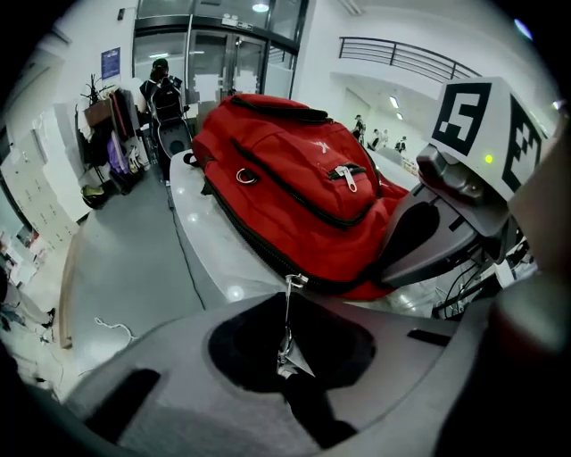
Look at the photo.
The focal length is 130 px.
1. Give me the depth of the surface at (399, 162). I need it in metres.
I'd estimate 0.997m.
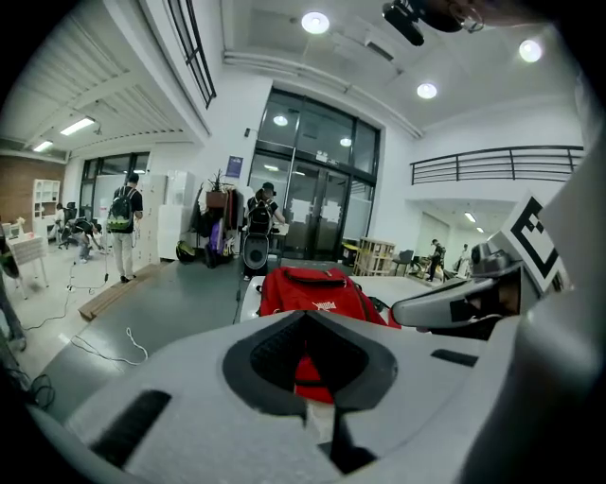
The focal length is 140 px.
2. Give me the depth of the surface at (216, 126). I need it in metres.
I'd estimate 2.264m.
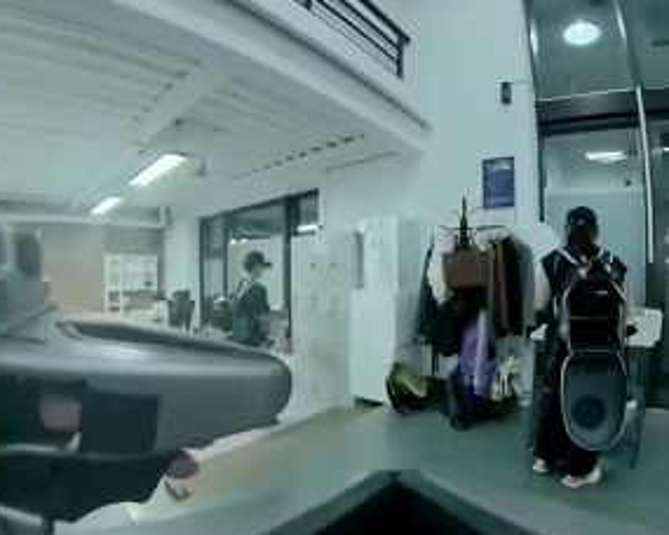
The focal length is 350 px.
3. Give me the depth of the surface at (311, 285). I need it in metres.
I'd estimate 3.596m.
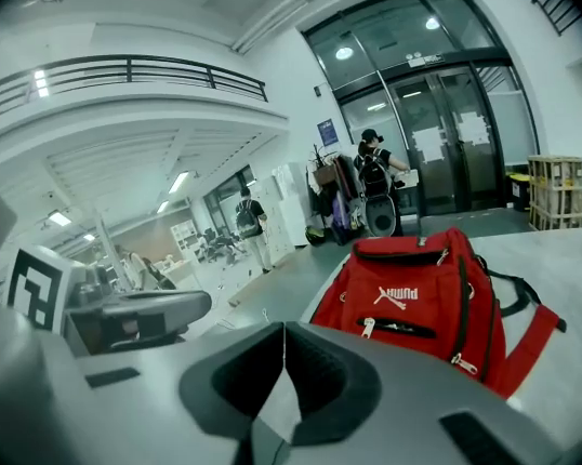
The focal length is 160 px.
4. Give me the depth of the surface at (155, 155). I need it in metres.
I'd estimate 2.201m.
